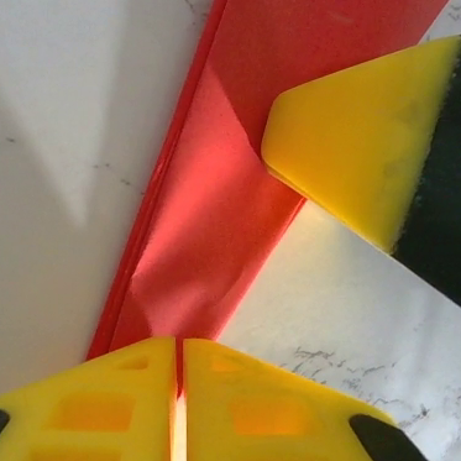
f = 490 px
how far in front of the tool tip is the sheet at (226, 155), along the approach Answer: 24 mm
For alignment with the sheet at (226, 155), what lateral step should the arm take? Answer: Right: 9 mm
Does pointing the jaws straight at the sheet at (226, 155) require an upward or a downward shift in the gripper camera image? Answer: Up
